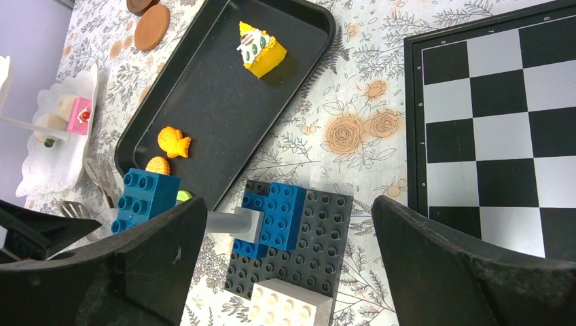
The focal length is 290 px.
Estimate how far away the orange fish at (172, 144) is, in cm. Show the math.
Physical span ~ 4.2 cm
Edge pixels: (170, 158), (176, 129)
Apparent span = sqrt((176 - 170)**2 + (158 - 129)**2) = 30 px
Depth = focal length * physical span / apparent span = 290 * 4.2 / 30 = 40.6 cm
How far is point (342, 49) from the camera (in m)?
0.33
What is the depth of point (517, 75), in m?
0.22
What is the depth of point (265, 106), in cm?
36.6
